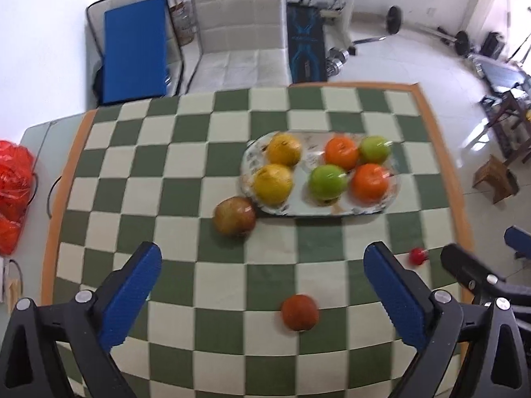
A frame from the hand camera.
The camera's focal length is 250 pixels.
Query: The white chair and the brownish-red apple: which is further from the camera? Tell me briefly.
Result: Farther: the white chair
Query: Any idea how far the white chair located at (238, 24) is from the oval patterned plate located at (292, 210)? Tell me briefly.
Result: Somewhere around 91.8 centimetres.
Query: I want the one farther from the camera, the dark orange-red fruit or the oval patterned plate. Tell me briefly.
Result: the oval patterned plate
Query: Please work out how wide the brownish-red apple is. Tell me briefly.
Result: Close to 6.3 centimetres.
